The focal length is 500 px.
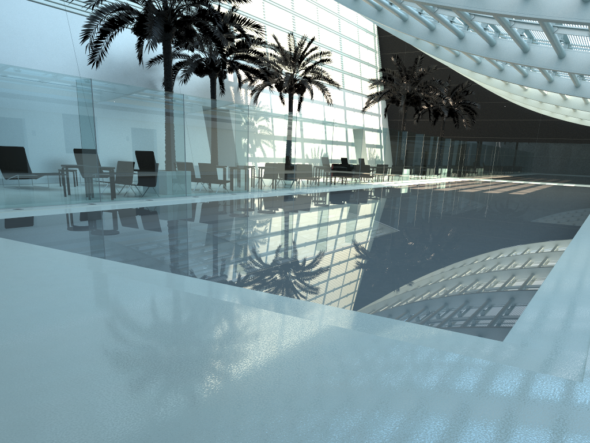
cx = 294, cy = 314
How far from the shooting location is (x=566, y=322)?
426 centimetres

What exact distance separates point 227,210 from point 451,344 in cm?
881

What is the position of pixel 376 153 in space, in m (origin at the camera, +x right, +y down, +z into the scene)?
(3.94, -7.82, 24.28)

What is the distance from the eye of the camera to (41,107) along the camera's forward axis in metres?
10.2

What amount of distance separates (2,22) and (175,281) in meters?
15.8

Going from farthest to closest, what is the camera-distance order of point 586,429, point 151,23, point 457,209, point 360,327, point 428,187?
point 428,187, point 457,209, point 151,23, point 360,327, point 586,429

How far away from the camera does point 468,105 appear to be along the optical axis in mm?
36058

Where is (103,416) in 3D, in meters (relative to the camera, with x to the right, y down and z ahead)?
(-0.93, 0.49, 2.44)

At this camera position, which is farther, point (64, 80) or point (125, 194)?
point (125, 194)

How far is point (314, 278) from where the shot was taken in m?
5.53

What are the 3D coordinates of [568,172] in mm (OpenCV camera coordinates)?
(18747, -9728, 34374)

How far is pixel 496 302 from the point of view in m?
4.86

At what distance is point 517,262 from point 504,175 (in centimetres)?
3343

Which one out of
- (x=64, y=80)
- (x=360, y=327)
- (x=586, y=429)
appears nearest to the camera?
(x=586, y=429)

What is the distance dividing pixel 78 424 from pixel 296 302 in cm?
252

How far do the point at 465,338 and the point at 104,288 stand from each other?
320cm

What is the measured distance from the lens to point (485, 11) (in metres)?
9.16

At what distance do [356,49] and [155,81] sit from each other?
70.3ft

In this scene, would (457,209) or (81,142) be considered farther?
(457,209)

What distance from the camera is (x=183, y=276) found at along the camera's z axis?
17.6 feet

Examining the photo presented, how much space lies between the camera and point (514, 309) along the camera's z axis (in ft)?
15.3

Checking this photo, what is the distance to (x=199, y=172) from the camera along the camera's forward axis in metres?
14.3

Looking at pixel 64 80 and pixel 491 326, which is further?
pixel 64 80
